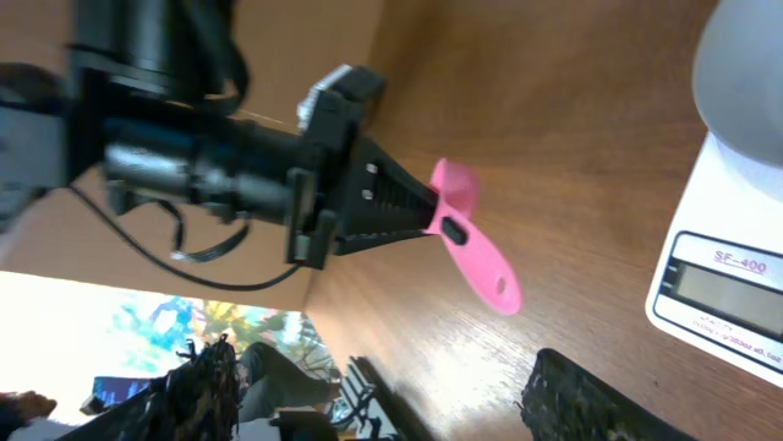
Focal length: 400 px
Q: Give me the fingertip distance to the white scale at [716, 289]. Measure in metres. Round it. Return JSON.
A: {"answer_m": 0.22}
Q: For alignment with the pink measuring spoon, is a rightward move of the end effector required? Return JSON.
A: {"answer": true}
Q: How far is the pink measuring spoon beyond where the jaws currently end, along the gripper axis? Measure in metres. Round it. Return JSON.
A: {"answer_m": 0.08}
